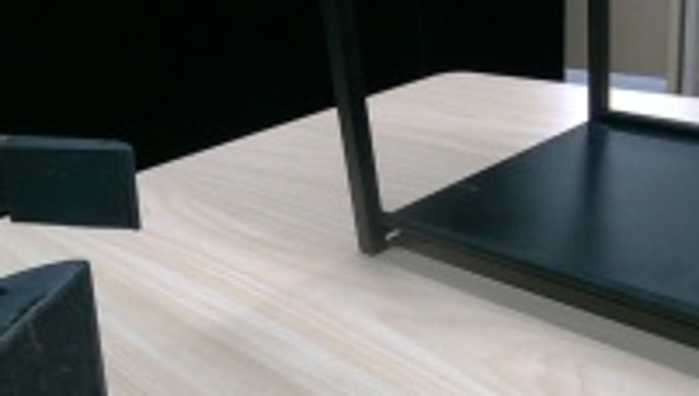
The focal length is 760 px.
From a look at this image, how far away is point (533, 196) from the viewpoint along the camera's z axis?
38.9 centimetres

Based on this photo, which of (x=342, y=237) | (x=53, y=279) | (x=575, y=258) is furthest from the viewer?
(x=342, y=237)

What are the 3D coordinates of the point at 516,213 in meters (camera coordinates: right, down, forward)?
(0.083, 0.008, 0.369)

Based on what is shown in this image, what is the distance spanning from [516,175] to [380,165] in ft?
0.325

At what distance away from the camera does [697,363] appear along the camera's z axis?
250mm

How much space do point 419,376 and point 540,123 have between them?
0.995ft

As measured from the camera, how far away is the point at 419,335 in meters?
0.293

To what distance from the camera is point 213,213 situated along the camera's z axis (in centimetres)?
44.7

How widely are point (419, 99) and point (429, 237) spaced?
1.008ft

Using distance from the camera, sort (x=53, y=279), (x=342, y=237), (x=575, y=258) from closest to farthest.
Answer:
(x=53, y=279)
(x=575, y=258)
(x=342, y=237)

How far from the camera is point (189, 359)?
300mm

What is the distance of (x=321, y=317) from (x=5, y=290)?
0.235m

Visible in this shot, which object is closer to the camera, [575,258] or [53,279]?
[53,279]

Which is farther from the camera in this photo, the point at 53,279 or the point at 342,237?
the point at 342,237

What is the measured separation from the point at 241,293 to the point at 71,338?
0.855ft

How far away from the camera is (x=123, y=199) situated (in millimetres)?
234

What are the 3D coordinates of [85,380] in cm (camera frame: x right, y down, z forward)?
(-3.1, 2.2, 9.1)

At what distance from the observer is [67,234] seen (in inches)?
17.85

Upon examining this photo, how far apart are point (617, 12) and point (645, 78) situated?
0.496 feet

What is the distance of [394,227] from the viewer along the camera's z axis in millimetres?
357

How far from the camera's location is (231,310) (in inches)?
13.13

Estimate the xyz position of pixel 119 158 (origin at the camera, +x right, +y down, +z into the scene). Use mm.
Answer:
(-68, -12, 231)

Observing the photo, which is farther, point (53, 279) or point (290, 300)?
point (290, 300)
